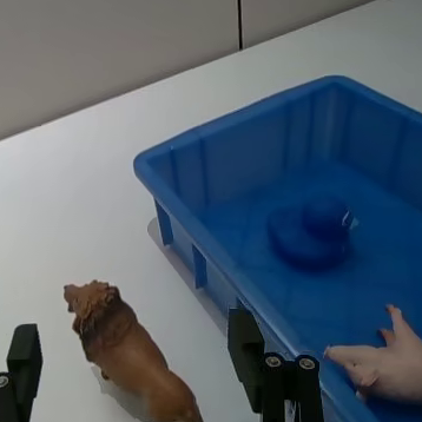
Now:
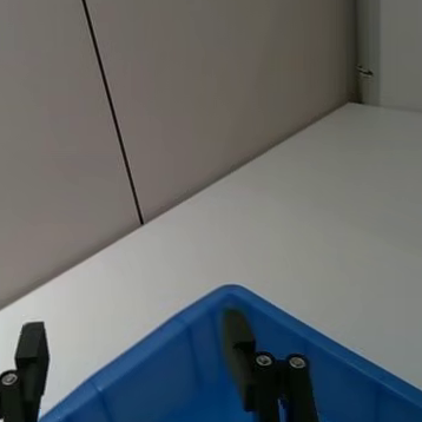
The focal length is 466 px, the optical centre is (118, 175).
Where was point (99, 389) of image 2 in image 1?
[201, 136]
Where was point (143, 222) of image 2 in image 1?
[242, 47]
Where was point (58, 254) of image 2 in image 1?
[157, 61]
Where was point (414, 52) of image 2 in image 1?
out of view
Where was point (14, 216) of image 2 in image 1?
[123, 13]
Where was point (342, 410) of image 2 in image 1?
out of view
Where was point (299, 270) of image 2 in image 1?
[400, 97]
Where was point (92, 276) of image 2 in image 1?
[187, 85]
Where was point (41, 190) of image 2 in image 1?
out of view
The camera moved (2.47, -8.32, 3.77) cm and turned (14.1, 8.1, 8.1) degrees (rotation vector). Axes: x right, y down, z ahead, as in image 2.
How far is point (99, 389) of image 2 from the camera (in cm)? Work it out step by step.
Same point in image 1: (201, 136)
Lens distortion: small
Corrected for the turn = (201, 136) rotated by (-14.1, -8.1, -8.1) degrees = (136, 244)
Parallax in y = 244 - 389 = -145 px
Pixels from centre = 244 - 175 = 69 px
Depth = (focal length * move down - pixels from centre * move ahead) / parallax = (466 * (-8.32) - 69 * 3.77) / (-145) = (-3877.12 - 260.13) / (-145) = -4137.25 / (-145) = 28.5 cm
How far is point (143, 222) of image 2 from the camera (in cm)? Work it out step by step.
Same point in image 1: (242, 47)
Lens distortion: small
Corrected for the turn = (242, 47) rotated by (-14.1, -8.1, -8.1) degrees = (160, 156)
Parallax in y = 156 - 222 = -66 px
Pixels from centre = 156 - 175 = -19 px
Depth = (focal length * move down - pixels from centre * move ahead) / parallax = (466 * (-8.32) - (-19) * 3.77) / (-66) = (-3877.12 - (-71.63)) / (-66) = -3805.49 / (-66) = 57.7 cm
